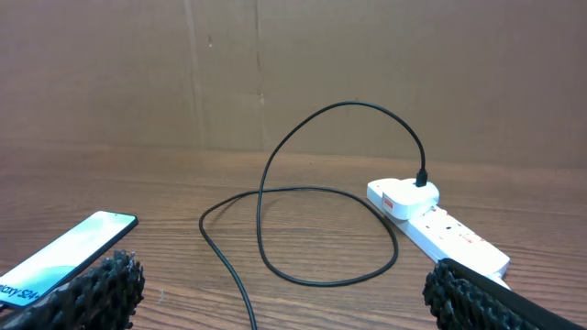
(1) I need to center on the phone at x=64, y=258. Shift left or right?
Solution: Relative to the end effector, the phone at x=64, y=258 falls on the left.
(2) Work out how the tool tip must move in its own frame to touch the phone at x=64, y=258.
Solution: Using the gripper's own axes, the move from the fingertips to the phone at x=64, y=258 is 27.5 centimetres left, 18.0 centimetres down and 20.2 centimetres forward.
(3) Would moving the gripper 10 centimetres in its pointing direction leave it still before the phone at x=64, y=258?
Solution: yes
